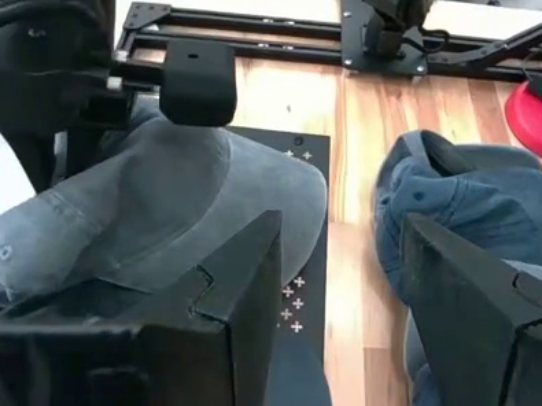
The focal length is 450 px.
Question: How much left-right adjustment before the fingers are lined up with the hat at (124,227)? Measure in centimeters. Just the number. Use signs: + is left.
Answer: +11.6

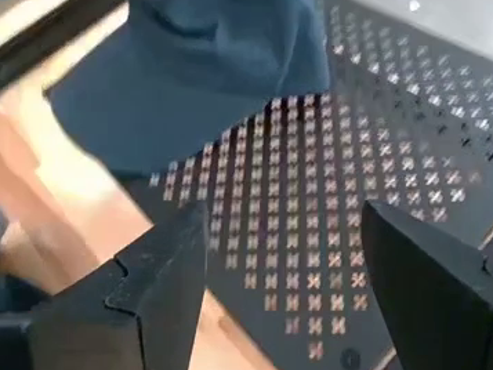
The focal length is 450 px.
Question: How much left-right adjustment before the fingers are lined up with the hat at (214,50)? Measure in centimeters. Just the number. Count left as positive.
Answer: +3.2

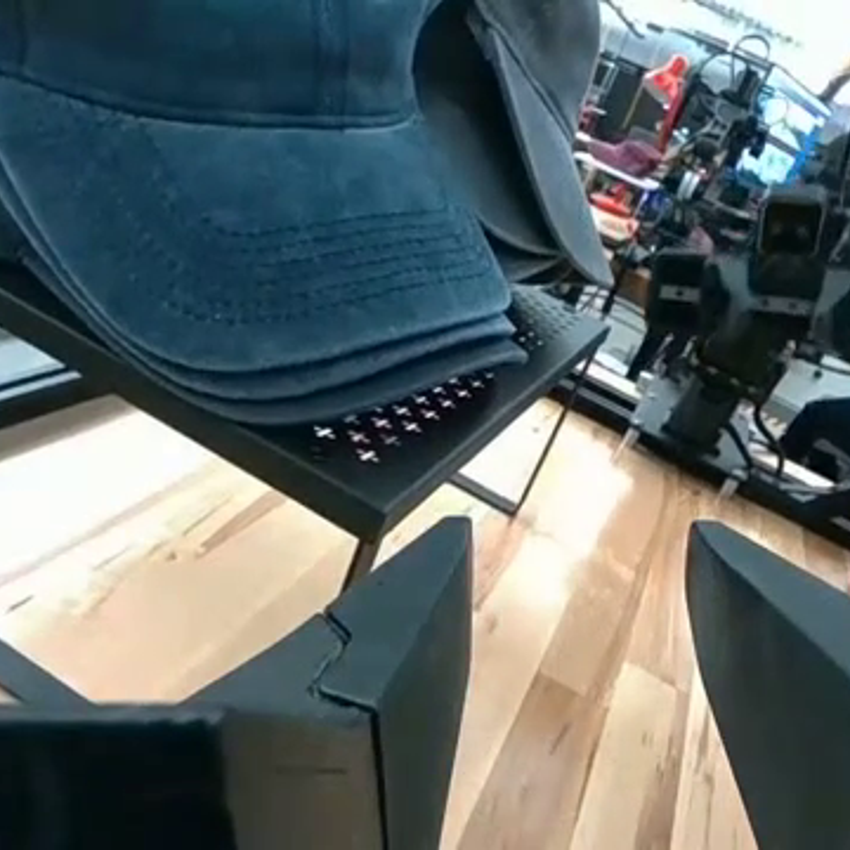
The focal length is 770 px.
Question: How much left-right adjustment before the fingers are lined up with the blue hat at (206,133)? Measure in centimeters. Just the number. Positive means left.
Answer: +10.3

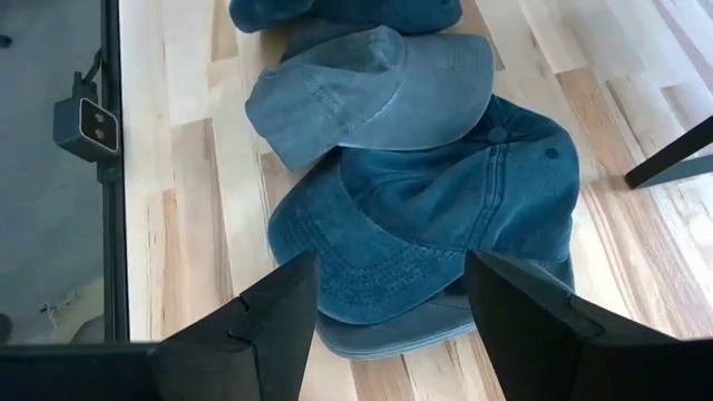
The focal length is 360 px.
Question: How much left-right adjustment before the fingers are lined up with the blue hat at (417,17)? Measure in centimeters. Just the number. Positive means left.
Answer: -3.4

